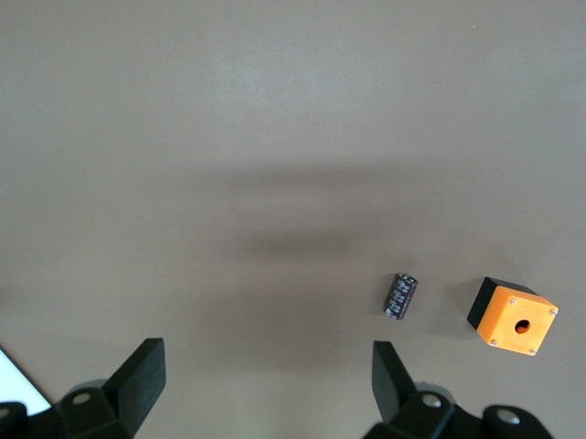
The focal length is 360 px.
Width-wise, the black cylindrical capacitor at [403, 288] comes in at 3 centimeters.
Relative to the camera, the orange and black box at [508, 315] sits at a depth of 47 centimeters.
